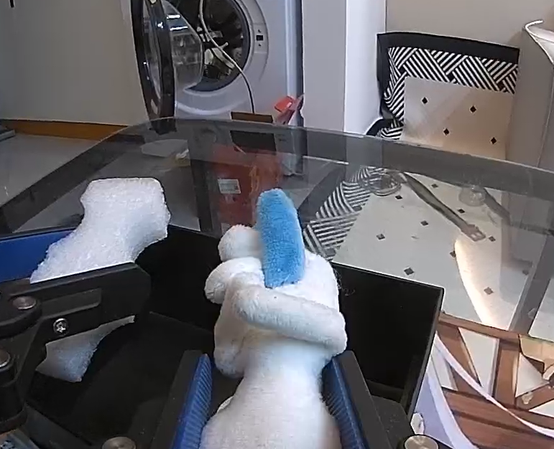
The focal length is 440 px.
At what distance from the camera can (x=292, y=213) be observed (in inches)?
5.50

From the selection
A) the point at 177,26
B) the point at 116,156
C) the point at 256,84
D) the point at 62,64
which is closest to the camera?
the point at 116,156

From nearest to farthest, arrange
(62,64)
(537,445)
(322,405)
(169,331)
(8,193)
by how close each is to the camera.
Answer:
(322,405) → (537,445) → (169,331) → (8,193) → (62,64)

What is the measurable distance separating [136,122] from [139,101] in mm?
104

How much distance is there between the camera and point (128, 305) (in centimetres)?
13.9

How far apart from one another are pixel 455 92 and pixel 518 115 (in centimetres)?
34.3

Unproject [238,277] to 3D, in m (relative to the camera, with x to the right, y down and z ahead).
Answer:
(-0.010, 0.015, 0.121)

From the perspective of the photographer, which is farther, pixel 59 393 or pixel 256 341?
pixel 59 393

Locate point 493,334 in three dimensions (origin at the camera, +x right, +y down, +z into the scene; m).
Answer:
(0.133, 0.065, 0.242)

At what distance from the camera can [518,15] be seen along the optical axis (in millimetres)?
1268

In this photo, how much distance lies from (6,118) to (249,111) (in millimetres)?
1606

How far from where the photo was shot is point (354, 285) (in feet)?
0.619

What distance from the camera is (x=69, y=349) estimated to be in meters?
0.130

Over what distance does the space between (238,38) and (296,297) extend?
124.6cm

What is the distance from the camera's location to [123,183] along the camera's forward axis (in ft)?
0.627

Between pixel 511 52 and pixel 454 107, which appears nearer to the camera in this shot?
pixel 511 52

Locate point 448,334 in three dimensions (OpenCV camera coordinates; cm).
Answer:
(10.4, 6.5, 24.6)

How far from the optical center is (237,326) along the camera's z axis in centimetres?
11.5

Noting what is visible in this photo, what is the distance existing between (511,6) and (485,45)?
187 millimetres

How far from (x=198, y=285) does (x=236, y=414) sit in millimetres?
139

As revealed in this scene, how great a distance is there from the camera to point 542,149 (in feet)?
2.710

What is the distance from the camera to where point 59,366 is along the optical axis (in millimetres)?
129

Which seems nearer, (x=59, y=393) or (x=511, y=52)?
(x=59, y=393)
